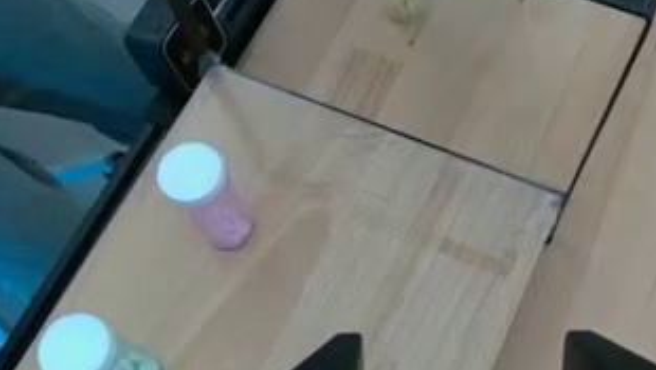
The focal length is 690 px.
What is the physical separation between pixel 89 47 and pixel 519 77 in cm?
60.3

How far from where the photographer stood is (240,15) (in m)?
0.449

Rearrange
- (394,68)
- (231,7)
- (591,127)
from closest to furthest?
(591,127) → (394,68) → (231,7)

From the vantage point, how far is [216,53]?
42.1cm

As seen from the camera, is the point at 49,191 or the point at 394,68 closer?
the point at 394,68

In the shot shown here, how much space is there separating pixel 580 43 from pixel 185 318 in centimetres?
27.7

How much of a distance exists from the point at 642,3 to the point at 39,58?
2.511 feet

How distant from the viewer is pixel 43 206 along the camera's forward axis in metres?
0.790

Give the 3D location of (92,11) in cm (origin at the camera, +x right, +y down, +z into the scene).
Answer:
(-27.9, -20.6, 87.7)

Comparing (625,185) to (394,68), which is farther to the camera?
(394,68)

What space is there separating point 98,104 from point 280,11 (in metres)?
0.492

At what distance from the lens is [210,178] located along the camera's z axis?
28.1cm

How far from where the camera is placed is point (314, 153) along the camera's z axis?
0.350 meters

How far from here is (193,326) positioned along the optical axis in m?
0.318

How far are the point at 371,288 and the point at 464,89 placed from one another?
151 millimetres

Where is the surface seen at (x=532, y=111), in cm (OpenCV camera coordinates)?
(11.9, -4.3, 39.4)

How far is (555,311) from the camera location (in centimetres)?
34.0

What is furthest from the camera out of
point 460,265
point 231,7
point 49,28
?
point 49,28

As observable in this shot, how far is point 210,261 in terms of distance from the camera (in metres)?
0.332

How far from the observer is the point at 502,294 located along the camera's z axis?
30.3 cm

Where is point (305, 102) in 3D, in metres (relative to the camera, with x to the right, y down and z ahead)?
(-0.010, -0.042, 0.365)

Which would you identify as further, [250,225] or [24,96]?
[24,96]

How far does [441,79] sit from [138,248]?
19.7 cm
